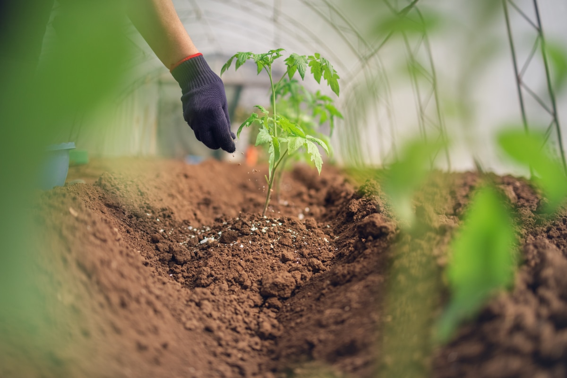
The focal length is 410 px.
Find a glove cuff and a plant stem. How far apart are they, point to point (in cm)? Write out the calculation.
Glove cuff: pixel (193, 72), depth ≈ 75.0 cm
Plant stem: pixel (272, 99), depth ≈ 77.5 cm
Offset across the image ≈ 15.0 cm
Depth offset = 77.5 − 75.0 = 2.5 cm
Straight-line distance = √(offset across the image² + depth offset²) = √(15.0² + 2.5²) = 15.2 cm
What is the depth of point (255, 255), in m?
0.682
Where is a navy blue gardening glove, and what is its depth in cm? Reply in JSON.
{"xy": [204, 104], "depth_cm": 74.7}
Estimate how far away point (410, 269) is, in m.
0.496
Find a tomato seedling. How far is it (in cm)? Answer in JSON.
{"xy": [277, 121], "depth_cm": 68.2}
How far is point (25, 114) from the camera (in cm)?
23.5
